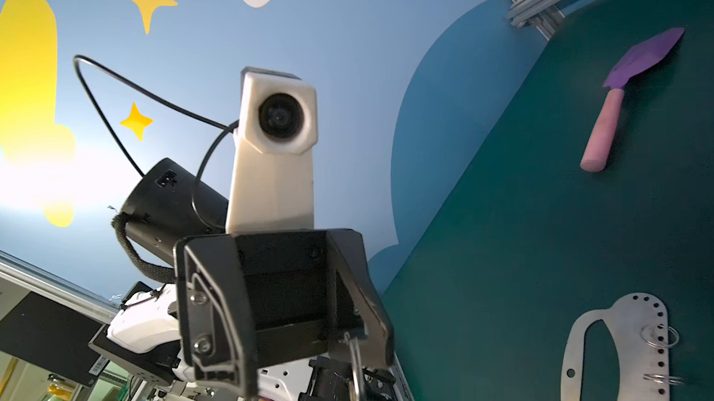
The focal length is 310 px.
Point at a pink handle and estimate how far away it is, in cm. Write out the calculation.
Location: (594, 158)
Edges: (590, 171), (618, 89)
Size in the image = √((618 − 590)² + (171 − 89)²) = 87 px
Actual size ≈ 10.7 cm
Depth = focal length × actual size ÷ size in the image = 310 × 10.7 ÷ 87 = 38.1 cm
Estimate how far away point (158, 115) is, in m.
0.617
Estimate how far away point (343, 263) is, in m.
0.159
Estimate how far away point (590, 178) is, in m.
0.395
